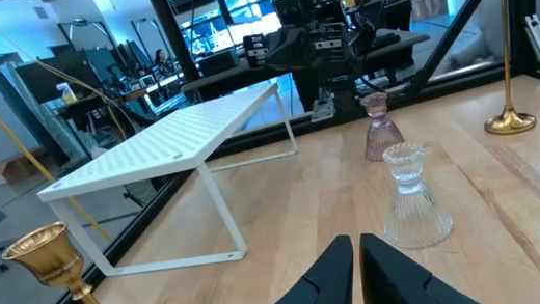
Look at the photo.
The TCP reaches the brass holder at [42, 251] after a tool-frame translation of 16.4 cm to the left, 4.1 cm down and 6.4 cm forward.
